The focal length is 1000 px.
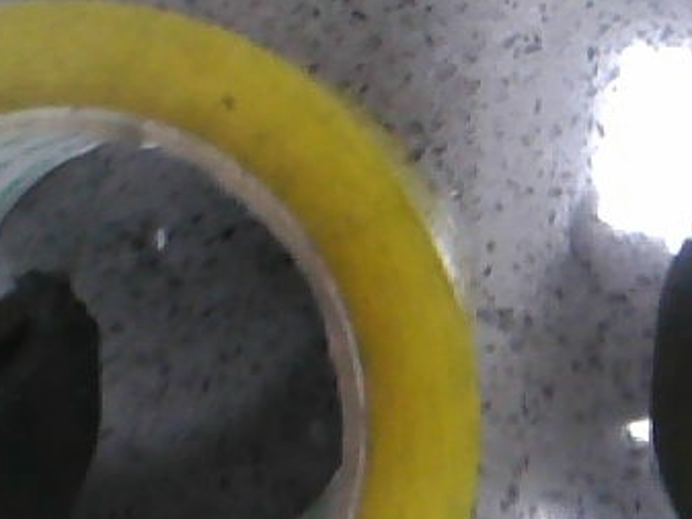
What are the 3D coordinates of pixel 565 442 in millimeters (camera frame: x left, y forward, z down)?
(-39, 180, 32)

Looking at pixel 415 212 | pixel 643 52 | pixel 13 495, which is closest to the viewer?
pixel 13 495

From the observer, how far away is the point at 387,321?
133 millimetres

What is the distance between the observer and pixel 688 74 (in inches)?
6.71

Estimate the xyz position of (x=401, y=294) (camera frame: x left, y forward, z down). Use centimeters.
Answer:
(-0.7, 13.2, 0.4)

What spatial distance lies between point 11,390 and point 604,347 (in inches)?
4.38

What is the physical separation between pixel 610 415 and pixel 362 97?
2.79 inches

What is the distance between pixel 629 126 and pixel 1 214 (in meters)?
0.114

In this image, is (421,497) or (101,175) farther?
(101,175)

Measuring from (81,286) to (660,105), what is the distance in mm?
109

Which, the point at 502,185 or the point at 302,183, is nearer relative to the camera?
the point at 302,183

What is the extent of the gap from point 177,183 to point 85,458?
3.01 inches

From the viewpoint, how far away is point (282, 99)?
0.133 m

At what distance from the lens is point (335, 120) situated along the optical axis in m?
0.132

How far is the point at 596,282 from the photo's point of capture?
176 millimetres

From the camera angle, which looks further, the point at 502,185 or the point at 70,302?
the point at 502,185

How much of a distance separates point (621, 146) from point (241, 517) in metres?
0.095

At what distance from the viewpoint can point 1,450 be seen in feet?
0.311

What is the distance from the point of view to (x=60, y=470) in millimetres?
110

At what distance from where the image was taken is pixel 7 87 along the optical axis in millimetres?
137

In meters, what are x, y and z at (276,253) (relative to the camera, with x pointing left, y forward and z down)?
(0.013, 0.184, -0.001)

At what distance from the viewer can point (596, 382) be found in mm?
178

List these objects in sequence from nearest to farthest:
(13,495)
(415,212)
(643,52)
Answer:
1. (13,495)
2. (415,212)
3. (643,52)
